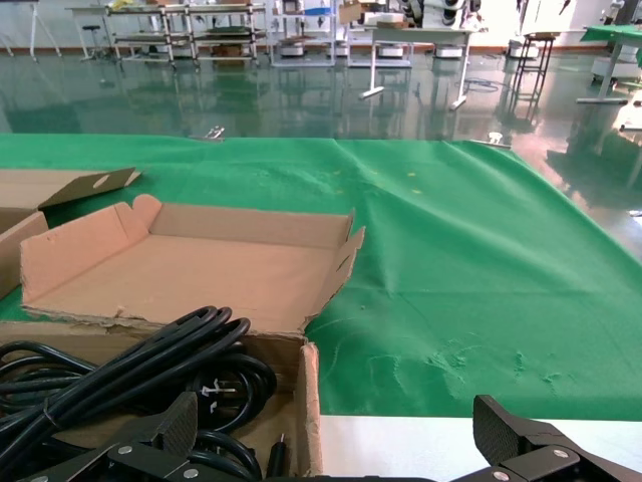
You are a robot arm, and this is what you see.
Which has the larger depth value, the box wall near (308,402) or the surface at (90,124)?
the surface at (90,124)
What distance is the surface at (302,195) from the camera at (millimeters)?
around 534 mm
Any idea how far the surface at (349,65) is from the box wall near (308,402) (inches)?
around 194.8 in
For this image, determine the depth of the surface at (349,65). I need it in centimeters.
around 463.8 cm
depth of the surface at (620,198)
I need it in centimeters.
around 206.5 cm
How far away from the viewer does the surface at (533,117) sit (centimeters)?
around 320.1 cm
